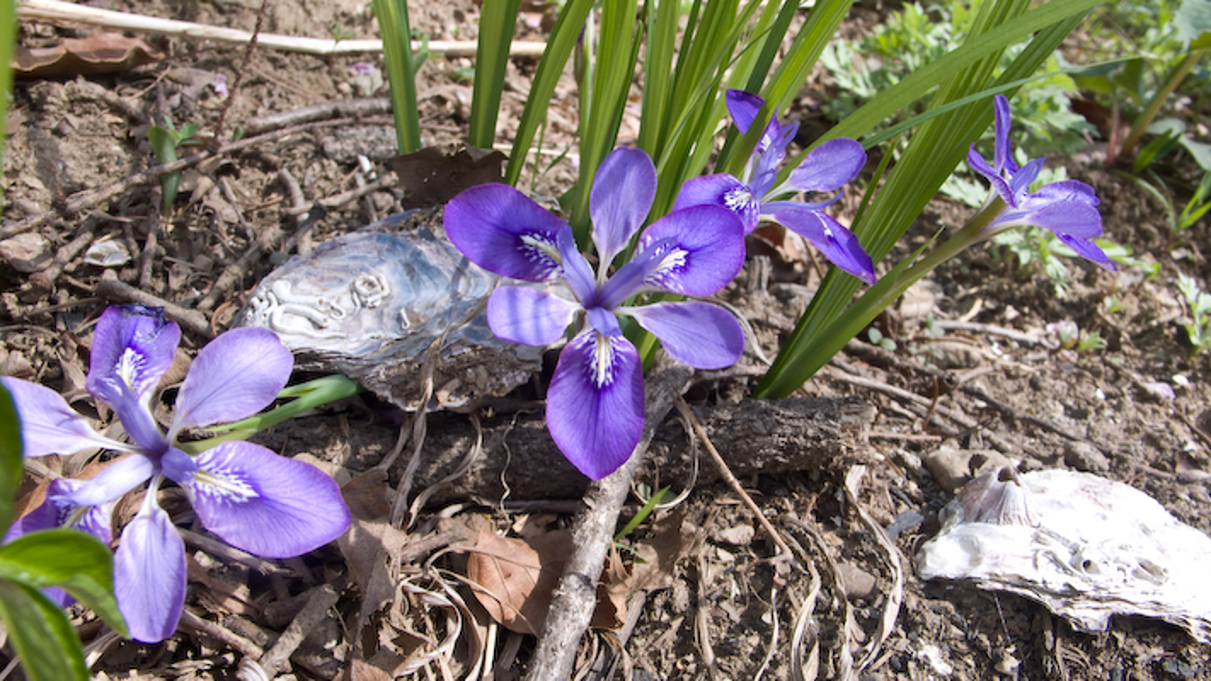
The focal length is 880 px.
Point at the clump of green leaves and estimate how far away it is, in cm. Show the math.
Location: (169, 154)
Edges: (166, 213), (171, 118)
Apparent span = √((171 − 166)² + (213 − 118)²) = 95 px
True span ≈ 3.2 cm
Distance = focal length × true span ÷ apparent span = 880 × 3.2 ÷ 95 = 29.6 cm
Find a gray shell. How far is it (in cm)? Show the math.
Location: (392, 315)
Edges: (263, 281), (539, 356)
Apparent span = √((539 − 263)² + (356 − 281)²) = 286 px
True span ≈ 8.6 cm
Distance = focal length × true span ÷ apparent span = 880 × 8.6 ÷ 286 = 26.5 cm
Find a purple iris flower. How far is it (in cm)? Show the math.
Location: (602, 346)
Edges: (506, 186), (642, 428)
Apparent span = √((642 − 506)² + (428 − 186)²) = 278 px
True span ≈ 6.9 cm
Distance = focal length × true span ÷ apparent span = 880 × 6.9 ÷ 278 = 21.8 cm
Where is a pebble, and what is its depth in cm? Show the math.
Location: (961, 465)
Edges: (925, 467), (1010, 460)
Apparent span = √((1010 − 925)² + (467 − 460)²) = 85 px
True span ≈ 2.9 cm
Distance = focal length × true span ÷ apparent span = 880 × 2.9 ÷ 85 = 30.0 cm
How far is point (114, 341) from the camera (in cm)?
21.4
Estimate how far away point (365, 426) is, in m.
0.268
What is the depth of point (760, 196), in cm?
23.4
